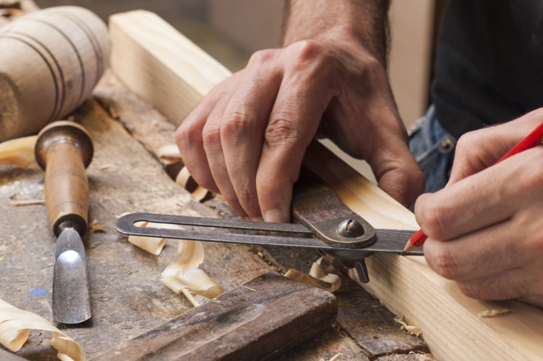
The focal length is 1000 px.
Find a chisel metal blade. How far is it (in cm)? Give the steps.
Position in the image: (71, 279)
Edges: (68, 227), (72, 322)
Span in pixels = sqrt((72 - 68)^2 + (322 - 227)^2) = 95 px
Real span ≈ 5.7 cm
Depth = focal length * real span / span in pixels = 1000 * 5.7 / 95 = 60.0 cm
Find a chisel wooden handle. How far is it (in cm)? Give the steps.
Position in the image: (65, 172)
Edges: (62, 121), (80, 233)
Span in pixels = sqrt((80 - 62)^2 + (233 - 121)^2) = 113 px
Real span ≈ 7.8 cm
Depth = focal length * real span / span in pixels = 1000 * 7.8 / 113 = 69.0 cm
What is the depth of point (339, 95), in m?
0.69
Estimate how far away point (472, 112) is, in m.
0.88
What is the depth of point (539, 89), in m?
0.83
